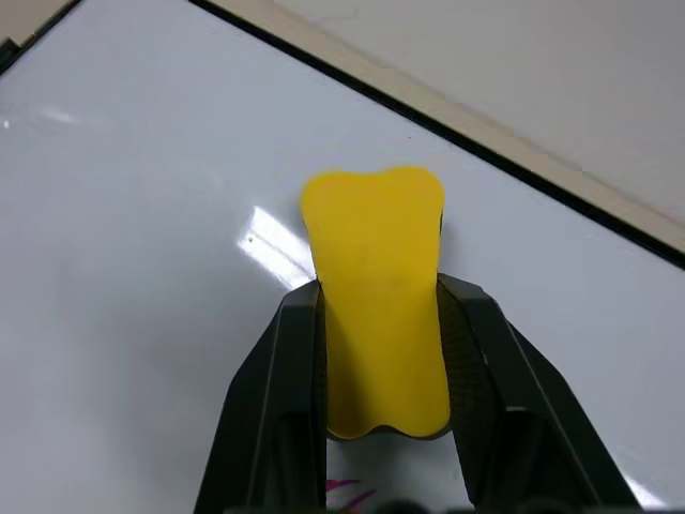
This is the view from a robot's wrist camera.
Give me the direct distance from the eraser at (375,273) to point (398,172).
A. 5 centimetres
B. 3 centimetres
B.
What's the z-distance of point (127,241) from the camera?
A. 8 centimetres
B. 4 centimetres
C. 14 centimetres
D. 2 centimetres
C.
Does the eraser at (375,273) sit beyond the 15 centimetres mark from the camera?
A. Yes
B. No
B.
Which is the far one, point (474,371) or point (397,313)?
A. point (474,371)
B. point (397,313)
B.
